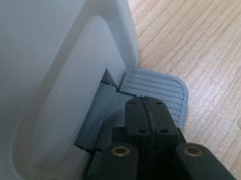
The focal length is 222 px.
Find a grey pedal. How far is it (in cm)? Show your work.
Pixel: (157, 92)
Edges: (127, 72), (187, 107)
Size in pixels = √((187 − 127)² + (107 − 72)²) = 69 px
Physical size ≈ 3.9 cm
Distance = focal length × physical size / size in pixels = 222 × 3.9 / 69 = 12.5 cm
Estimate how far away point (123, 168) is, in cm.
6.1
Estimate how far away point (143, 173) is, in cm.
7.7
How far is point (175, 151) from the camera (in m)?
0.070
